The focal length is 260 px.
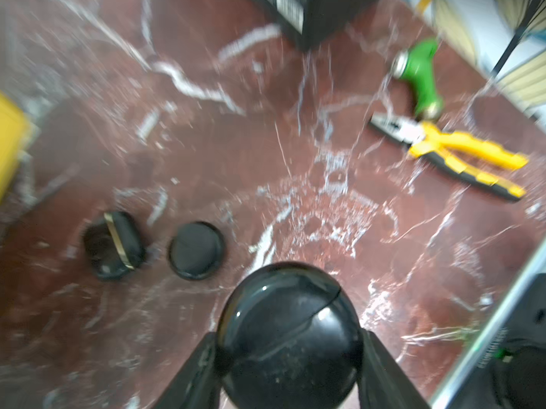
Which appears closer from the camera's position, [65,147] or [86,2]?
[65,147]

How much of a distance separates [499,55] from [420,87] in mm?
185

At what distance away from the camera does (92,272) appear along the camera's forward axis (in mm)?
247

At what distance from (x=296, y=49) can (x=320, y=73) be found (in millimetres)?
42

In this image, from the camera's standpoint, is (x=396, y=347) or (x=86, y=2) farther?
(x=86, y=2)

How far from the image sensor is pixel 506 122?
295 mm

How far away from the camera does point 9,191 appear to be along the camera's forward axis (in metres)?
0.26

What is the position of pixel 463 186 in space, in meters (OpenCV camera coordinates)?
(0.212, -0.019, 0.275)

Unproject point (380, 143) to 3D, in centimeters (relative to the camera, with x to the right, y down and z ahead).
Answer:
(12.3, -6.5, 28.4)

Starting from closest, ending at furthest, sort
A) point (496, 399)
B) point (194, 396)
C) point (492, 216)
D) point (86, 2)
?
point (194, 396)
point (496, 399)
point (492, 216)
point (86, 2)

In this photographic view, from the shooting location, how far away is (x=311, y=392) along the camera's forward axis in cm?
7.9

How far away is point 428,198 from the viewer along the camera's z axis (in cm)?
27.1

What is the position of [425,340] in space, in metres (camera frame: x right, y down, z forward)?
(0.144, 0.119, 0.239)

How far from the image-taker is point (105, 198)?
0.859 ft

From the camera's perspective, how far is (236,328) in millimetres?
81

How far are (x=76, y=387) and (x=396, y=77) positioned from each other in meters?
0.43

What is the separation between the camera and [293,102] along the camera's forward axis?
0.959 ft

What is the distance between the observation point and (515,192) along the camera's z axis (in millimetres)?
258

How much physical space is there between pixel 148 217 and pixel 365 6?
1.120 ft

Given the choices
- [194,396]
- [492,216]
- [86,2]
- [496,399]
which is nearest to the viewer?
[194,396]

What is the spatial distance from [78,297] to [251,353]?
232 millimetres

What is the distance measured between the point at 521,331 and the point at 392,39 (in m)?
0.33

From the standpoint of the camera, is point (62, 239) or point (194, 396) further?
point (62, 239)
